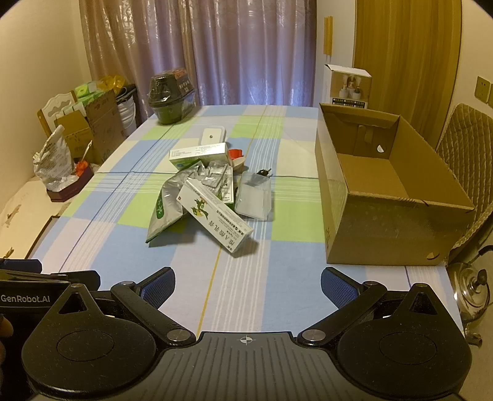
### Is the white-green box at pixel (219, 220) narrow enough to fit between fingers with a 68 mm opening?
Yes.

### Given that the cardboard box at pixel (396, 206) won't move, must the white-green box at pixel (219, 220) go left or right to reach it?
Right.

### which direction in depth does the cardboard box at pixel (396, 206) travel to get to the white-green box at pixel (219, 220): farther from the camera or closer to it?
Farther.

